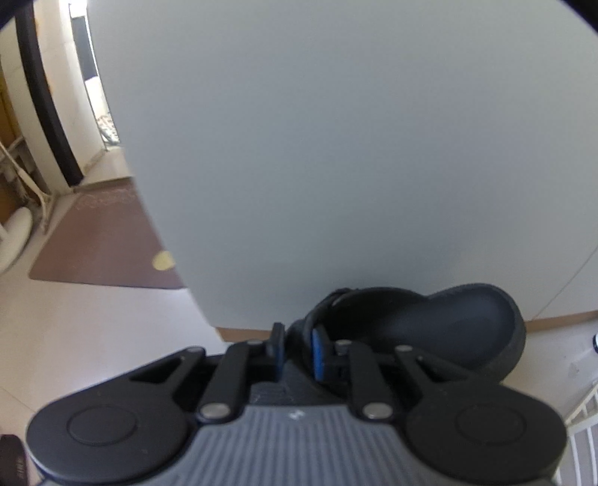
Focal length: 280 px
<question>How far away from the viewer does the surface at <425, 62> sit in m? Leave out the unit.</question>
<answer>0.098</answer>
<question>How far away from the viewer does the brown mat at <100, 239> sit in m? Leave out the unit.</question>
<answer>0.591</answer>
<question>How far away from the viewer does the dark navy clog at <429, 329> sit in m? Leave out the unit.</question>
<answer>0.193</answer>
